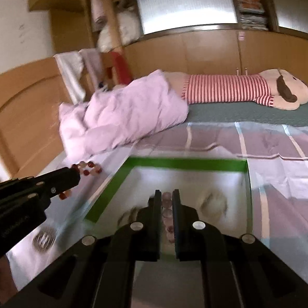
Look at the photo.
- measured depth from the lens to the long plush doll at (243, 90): 73.9 centimeters
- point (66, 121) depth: 59.9 centimeters
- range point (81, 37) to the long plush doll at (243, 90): 214.3 centimeters
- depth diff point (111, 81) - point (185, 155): 51.1 centimeters
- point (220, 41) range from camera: 81.0 centimeters
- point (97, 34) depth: 107.0 centimeters
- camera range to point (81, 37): 160.3 centimeters
